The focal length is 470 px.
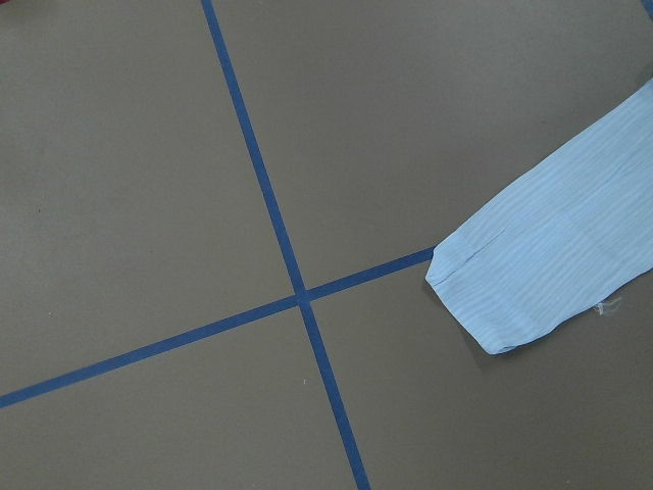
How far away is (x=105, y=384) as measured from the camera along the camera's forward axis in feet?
1.338

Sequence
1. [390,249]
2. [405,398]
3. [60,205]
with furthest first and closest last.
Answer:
[60,205], [390,249], [405,398]

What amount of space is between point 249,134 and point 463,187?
0.204 metres

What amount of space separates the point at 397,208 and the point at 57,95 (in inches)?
13.91

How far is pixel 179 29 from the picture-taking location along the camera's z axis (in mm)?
476

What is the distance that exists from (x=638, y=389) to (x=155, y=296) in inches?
16.16

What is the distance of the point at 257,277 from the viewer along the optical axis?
419mm

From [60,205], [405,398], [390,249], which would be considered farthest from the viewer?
[60,205]

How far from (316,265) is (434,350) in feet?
0.402

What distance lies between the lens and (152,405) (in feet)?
1.317

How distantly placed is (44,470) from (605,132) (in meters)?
0.568

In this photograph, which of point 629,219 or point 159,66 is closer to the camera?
point 629,219

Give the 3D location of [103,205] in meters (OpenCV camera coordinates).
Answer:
(-0.208, -0.039, 0.442)

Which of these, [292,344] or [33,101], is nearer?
[292,344]

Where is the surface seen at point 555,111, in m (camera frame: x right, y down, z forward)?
(0.209, -0.124, 0.433)

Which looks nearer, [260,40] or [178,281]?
[178,281]

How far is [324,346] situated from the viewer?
1.322 feet

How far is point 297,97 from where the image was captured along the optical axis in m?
0.452

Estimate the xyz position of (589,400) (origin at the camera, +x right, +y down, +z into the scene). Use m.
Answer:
(0.211, 0.123, 0.380)

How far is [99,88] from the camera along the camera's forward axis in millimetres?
469

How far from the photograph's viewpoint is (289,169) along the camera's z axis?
1.436 ft

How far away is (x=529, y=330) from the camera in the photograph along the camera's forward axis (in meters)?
0.390

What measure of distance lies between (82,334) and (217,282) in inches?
5.04
